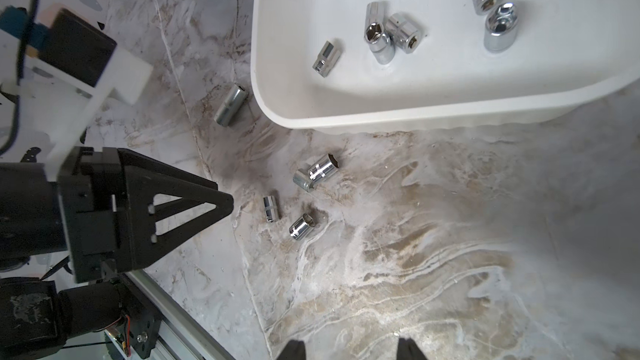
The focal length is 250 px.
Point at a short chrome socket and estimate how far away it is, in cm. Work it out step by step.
Position in the image: (405, 34)
Edges: (387, 21), (419, 44)
Span in pixels = sqrt((419 - 387)^2 + (44 - 21)^2) = 39 px
True span ≈ 3.1 cm
Distance = focal length * true span / span in pixels = 250 * 3.1 / 39 = 19.9 cm
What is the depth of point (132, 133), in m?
0.40
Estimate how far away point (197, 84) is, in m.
0.33
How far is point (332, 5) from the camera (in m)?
0.24
